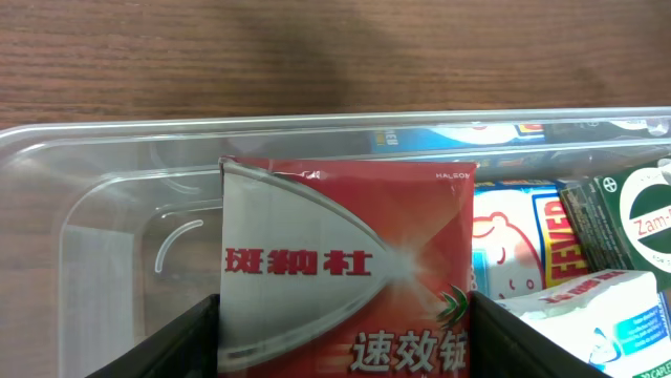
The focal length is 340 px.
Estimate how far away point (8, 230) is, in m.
0.152
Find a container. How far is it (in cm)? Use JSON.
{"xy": [127, 284], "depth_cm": 16.0}
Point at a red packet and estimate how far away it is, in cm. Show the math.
Pixel: (346, 261)
Edges: (222, 267), (469, 272)
Apparent size = sqrt((469 - 222)**2 + (272 - 267)**2) = 247 px
True size ~ 6.0 cm
Distance from the camera = focal length * true size / apparent size = 340 * 6.0 / 247 = 8.3 cm
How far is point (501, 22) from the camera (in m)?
0.248
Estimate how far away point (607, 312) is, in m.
0.137
